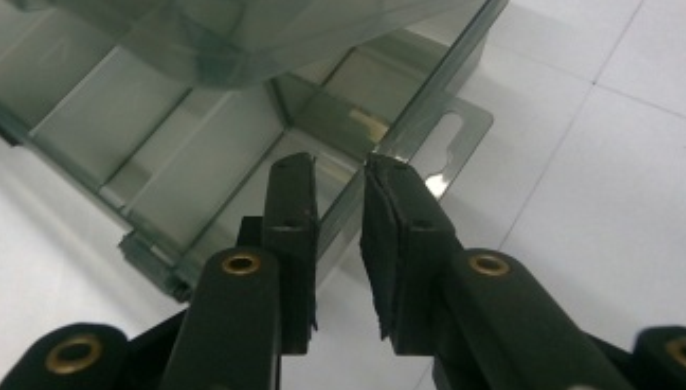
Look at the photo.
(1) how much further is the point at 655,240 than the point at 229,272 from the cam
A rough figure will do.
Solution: 8 cm
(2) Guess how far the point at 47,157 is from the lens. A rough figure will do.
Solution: 14 cm
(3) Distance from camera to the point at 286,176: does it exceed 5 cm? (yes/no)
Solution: yes
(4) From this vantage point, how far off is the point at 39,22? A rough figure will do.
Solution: 17 cm
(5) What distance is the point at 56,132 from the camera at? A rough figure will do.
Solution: 14 cm
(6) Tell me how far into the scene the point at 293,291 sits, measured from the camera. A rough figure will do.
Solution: 8 cm
